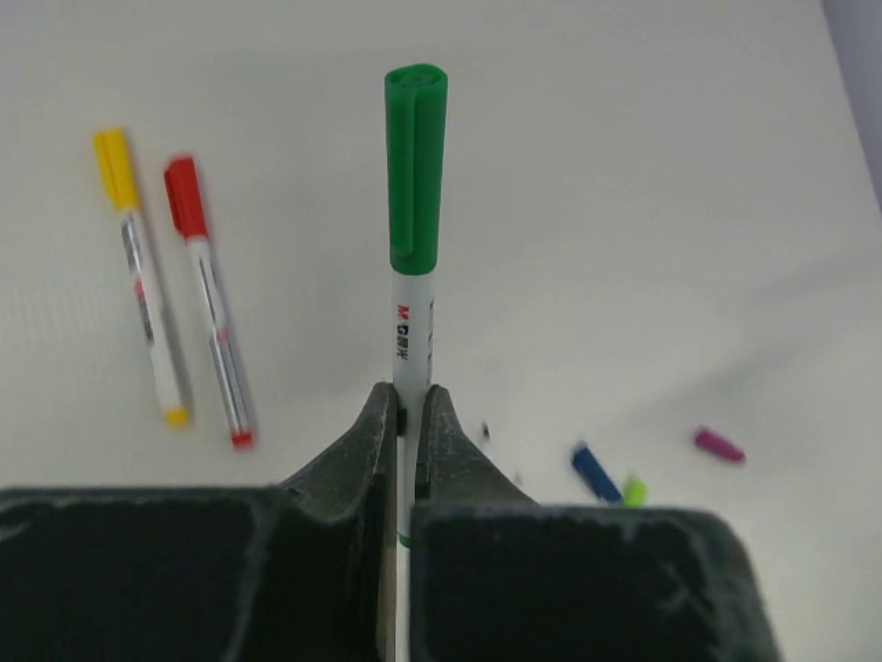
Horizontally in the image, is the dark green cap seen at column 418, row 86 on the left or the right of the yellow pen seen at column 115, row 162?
Right.
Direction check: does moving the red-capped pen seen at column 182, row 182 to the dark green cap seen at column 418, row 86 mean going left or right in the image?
Right.
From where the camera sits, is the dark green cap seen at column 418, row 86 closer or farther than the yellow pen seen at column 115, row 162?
Closer.
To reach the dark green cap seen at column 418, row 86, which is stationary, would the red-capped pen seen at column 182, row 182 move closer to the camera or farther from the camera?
Closer.
